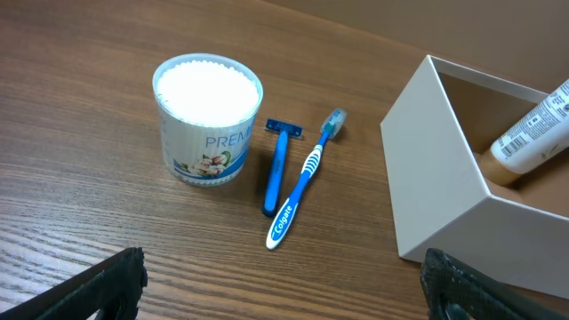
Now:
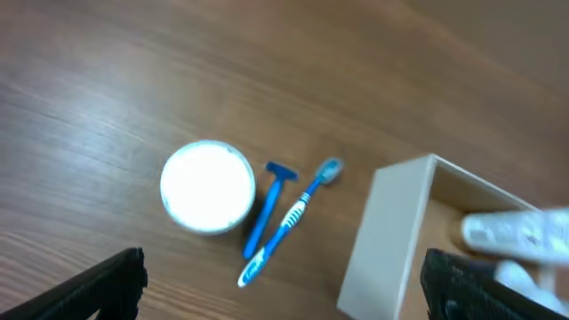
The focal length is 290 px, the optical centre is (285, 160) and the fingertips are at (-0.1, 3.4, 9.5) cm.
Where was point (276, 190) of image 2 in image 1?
[284, 146]
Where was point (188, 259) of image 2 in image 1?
[192, 223]
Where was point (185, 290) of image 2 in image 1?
[194, 264]
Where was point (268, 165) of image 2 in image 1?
[269, 122]
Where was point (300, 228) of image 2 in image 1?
[321, 179]
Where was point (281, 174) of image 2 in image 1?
[285, 129]
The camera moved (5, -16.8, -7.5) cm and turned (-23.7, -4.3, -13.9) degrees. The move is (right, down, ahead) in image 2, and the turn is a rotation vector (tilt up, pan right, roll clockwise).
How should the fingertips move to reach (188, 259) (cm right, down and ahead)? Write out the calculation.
In image 1: (192, 223)
Lens distortion: small
Without the rotation = (192, 223) rotated by (23.7, 4.3, 13.9) degrees = (217, 81)
Disparity in y = 81 - 259 = -178 px
Pixels from centre = 81 - 160 = -79 px
Depth = (focal length * move down - pixels from centre * move ahead) / disparity = (290 * (-16.8) - (-79) * (-7.5)) / (-178) = (-4872 - 592.5) / (-178) = -5464.5 / (-178) = 30.7 cm
Right of the camera = (x - centre x) * depth / focal length = (188 - 285) * 30.7 / 290 = -10.3 cm
Down from the camera = (y - centre y) * depth / focal length = (259 - 160) * 30.7 / 290 = 10.5 cm
Offset = (right, down, depth) - fingertips = (-10.3, 10.5, 30.7) - (-0.1, 3.4, 9.5) = (-10.2, 7.1, 21.2) cm
Would closing now pinch that exact spot? no
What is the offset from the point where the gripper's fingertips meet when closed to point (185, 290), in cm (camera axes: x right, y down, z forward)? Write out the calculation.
In image 1: (194, 264)
Lens distortion: small
Without the rotation = (194, 264) rotated by (23.7, 4.3, 13.9) degrees = (214, 120)
Disparity in y = 120 - 290 = -170 px
Pixels from centre = 120 - 160 = -40 px
Depth = (focal length * move down - pixels from centre * move ahead) / disparity = (290 * (-16.8) - (-40) * (-7.5)) / (-170) = (-4872 - 300) / (-170) = -5172 / (-170) = 30.4 cm
Right of the camera = (x - centre x) * depth / focal length = (185 - 285) * 30.4 / 290 = -10.5 cm
Down from the camera = (y - centre y) * depth / focal length = (290 - 160) * 30.4 / 290 = 13.6 cm
Offset = (right, down, depth) - fingertips = (-10.5, 13.6, 30.4) - (-0.1, 3.4, 9.5) = (-10.4, 10.2, 20.9) cm
Would closing now pinch that exact spot? no
